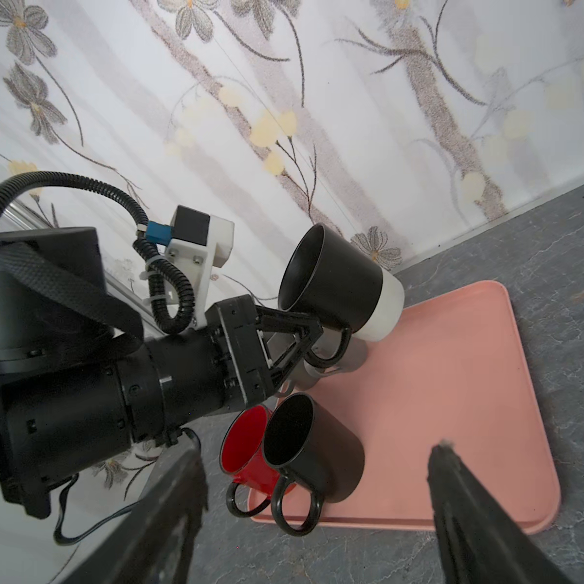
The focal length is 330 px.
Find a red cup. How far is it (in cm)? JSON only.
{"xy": [261, 479], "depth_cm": 41.2}
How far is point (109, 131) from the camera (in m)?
0.602
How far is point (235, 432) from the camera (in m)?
0.469
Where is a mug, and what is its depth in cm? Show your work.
Position in the image: (313, 448)
Endpoints: (264, 434), (339, 501)
Apparent size = √((339 − 264)² + (501 − 434)²) = 101 px
Physical size ≈ 11.0 cm
Distance from the camera = focal length × physical size / apparent size = 330 × 11.0 / 101 = 35.9 cm
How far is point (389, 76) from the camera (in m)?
0.470
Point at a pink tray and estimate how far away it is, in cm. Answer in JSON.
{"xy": [443, 384], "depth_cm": 39.0}
